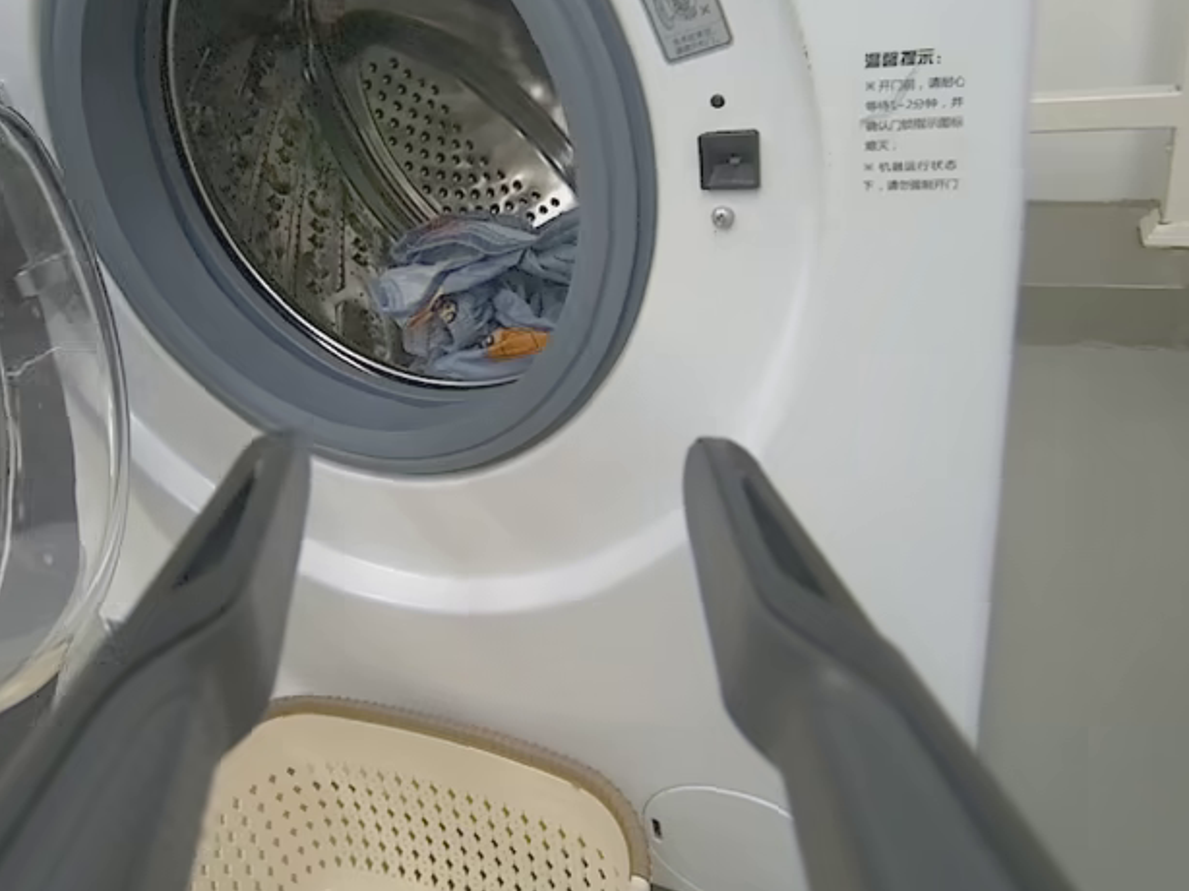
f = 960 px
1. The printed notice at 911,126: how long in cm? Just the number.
4.5
